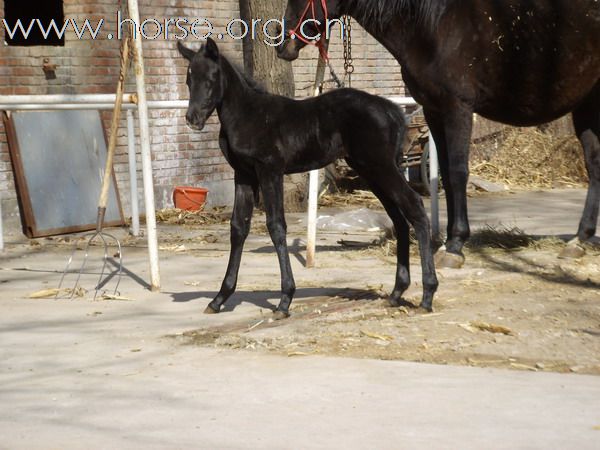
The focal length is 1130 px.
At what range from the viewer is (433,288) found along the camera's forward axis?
23.3ft

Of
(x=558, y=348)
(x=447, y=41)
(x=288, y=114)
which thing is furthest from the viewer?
(x=447, y=41)

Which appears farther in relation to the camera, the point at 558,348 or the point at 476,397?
the point at 558,348

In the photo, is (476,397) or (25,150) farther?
(25,150)

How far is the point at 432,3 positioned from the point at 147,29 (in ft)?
18.8

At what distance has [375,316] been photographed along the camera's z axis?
702cm

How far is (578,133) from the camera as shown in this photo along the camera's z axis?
32.0ft

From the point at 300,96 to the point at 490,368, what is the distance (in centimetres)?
992

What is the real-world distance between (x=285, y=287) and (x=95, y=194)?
584 centimetres

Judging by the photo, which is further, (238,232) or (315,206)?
(315,206)

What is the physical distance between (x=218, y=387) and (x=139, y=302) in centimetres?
258

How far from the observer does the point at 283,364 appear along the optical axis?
229 inches

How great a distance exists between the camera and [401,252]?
7.39 meters

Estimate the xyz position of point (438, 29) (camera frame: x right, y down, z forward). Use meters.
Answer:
(1.07, -1.52, 8.73)

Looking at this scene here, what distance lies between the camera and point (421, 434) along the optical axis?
14.9 ft

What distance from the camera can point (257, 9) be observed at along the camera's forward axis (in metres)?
13.3

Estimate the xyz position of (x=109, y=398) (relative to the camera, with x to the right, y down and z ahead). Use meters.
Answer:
(-0.89, 0.81, 5.24)

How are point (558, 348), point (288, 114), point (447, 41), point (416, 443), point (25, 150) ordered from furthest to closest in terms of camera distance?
point (25, 150), point (447, 41), point (288, 114), point (558, 348), point (416, 443)

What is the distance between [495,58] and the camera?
884 cm

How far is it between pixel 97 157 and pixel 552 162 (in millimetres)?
7265

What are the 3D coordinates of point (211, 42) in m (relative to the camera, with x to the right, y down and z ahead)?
(-0.55, -1.14, 7.04)

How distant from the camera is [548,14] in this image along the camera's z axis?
29.3ft

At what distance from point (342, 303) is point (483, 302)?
0.93m
